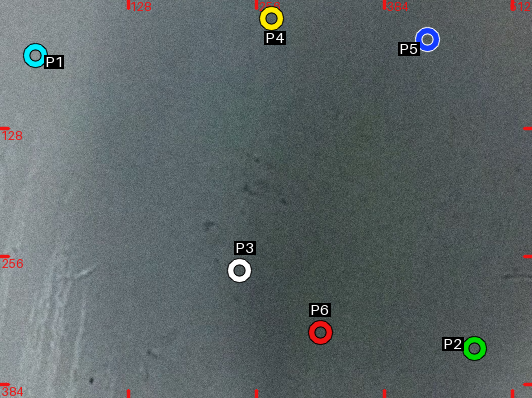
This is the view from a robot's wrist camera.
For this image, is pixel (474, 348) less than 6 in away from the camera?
yes

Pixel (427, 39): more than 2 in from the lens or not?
yes

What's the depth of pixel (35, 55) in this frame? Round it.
approx. 4 in

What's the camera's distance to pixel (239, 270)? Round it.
approx. 4 in

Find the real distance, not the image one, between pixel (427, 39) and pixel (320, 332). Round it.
approx. 2 in

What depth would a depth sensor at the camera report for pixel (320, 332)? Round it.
approx. 4 in

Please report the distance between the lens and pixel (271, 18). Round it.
approx. 4 in

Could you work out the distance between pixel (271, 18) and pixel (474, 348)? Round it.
approx. 2 in

